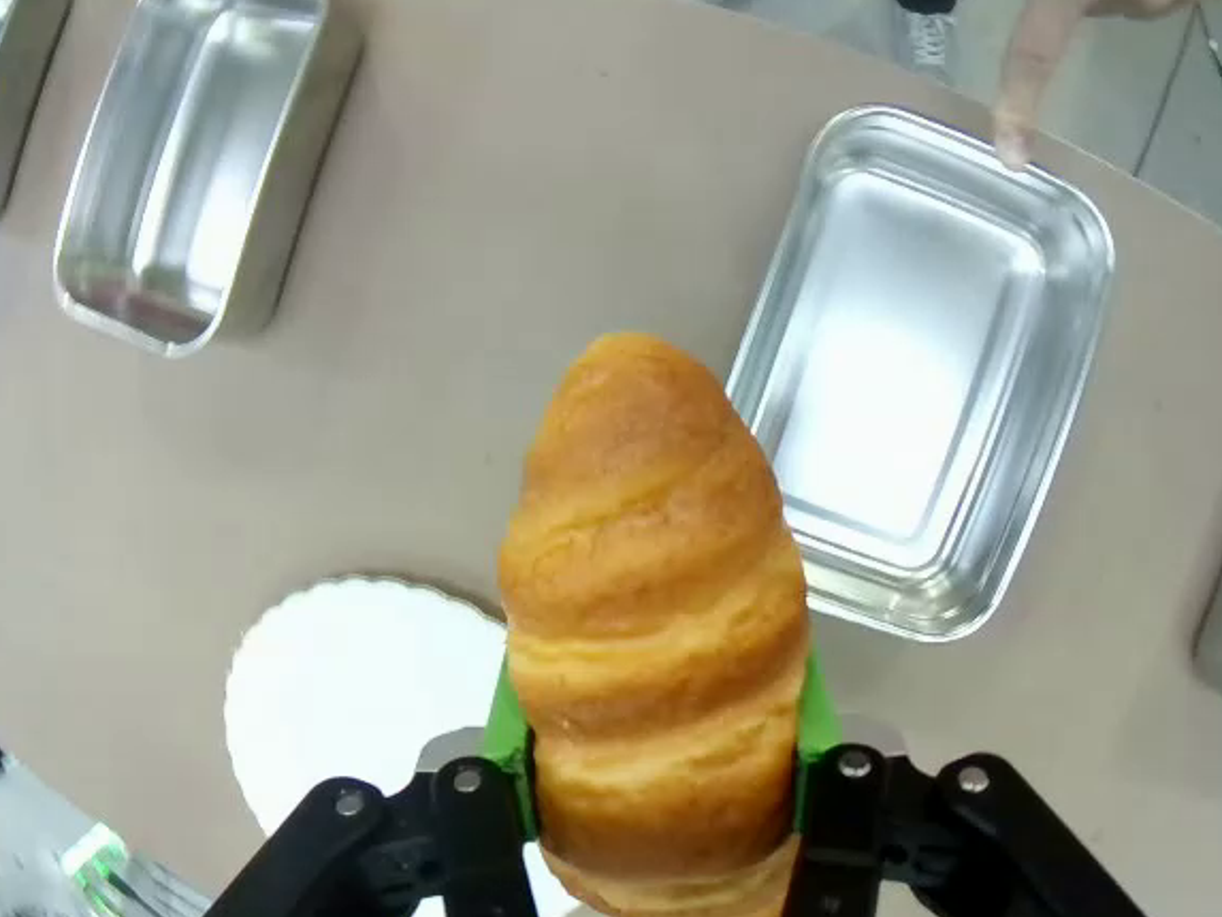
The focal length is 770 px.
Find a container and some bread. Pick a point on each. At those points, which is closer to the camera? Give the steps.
Container: pixel (911, 365), depth ≈ 31.3 cm
Bread: pixel (651, 578), depth ≈ 10.2 cm
Compare the depths: 10.2 < 31.3
Closer: bread
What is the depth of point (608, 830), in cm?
10.4
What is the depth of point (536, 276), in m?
0.333
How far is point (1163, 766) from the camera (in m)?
0.320
